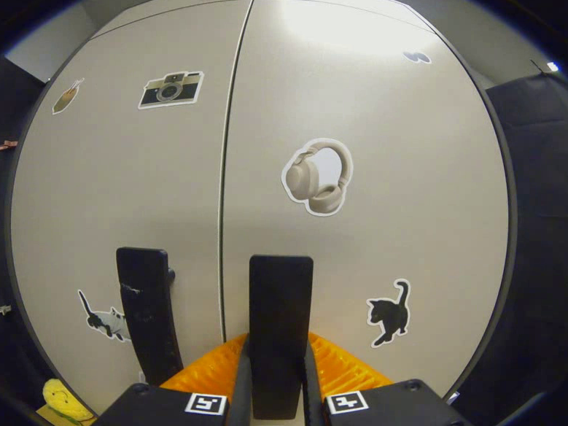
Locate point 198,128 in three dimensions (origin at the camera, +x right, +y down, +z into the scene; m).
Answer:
(-0.059, -0.071, 0.138)

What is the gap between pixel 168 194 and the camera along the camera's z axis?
0.13 m

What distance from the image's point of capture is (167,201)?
13.3cm

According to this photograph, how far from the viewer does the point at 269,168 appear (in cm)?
14.6

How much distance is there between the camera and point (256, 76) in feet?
0.49

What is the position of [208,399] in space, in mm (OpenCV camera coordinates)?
(-30, 83, 51)

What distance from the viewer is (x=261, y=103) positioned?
149 mm

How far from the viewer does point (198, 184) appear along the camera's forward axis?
13.7cm

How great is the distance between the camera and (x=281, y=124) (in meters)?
0.15

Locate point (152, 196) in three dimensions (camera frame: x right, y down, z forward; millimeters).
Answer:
(-89, -16, 132)

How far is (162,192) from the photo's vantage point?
5.22 inches

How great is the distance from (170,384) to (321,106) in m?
0.23

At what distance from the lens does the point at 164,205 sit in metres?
0.13
